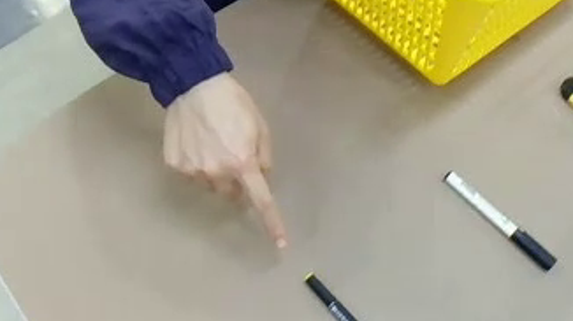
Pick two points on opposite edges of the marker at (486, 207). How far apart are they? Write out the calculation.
Real size ≈ 13.6 cm
Opposite edges: (447, 173), (551, 265)
Apparent size = √((551 - 447)² + (265 - 173)²) = 139 px
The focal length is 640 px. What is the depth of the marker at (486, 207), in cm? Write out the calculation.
Distance from the camera = focal length × real size / apparent size = 640 × 13.6 / 139 = 62.6 cm
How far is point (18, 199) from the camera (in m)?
0.57
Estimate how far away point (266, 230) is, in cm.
58.2
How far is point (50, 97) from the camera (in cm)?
164.6
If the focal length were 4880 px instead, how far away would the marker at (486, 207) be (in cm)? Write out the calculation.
Distance from the camera = focal length × real size / apparent size = 4880 × 13.6 / 139 = 477.5 cm
